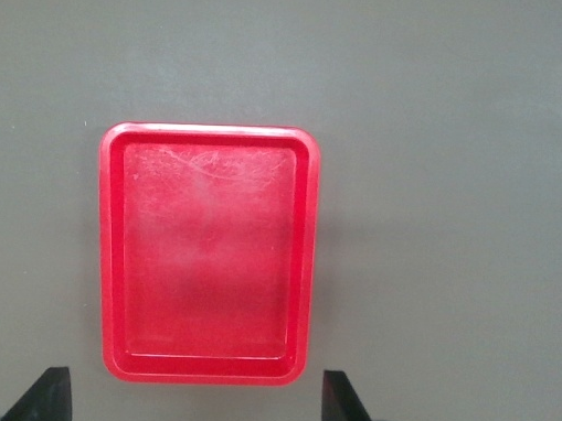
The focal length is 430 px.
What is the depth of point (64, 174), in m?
0.544
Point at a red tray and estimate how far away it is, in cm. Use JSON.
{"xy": [208, 206], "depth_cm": 55.0}
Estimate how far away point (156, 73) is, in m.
0.525
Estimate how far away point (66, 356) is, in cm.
58.4
